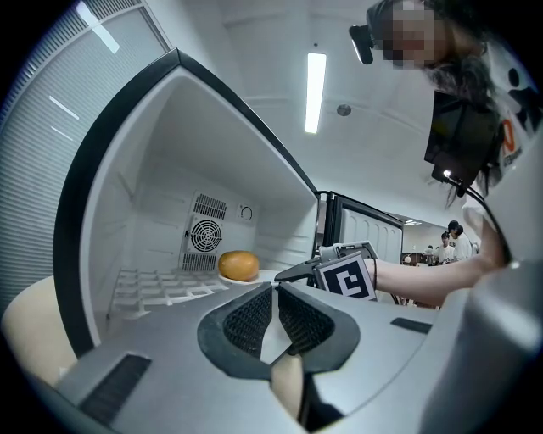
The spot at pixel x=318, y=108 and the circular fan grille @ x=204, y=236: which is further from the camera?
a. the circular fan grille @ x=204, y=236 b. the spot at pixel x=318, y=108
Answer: b.
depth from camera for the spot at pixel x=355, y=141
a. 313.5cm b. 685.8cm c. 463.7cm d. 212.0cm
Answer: d.
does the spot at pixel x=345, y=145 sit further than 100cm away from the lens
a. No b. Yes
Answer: b.
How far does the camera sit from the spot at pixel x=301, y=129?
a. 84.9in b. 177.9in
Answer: a.
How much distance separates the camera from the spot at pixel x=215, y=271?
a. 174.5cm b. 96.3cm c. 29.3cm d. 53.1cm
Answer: c.
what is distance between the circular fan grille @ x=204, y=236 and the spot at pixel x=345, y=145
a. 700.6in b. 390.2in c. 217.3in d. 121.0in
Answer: d.
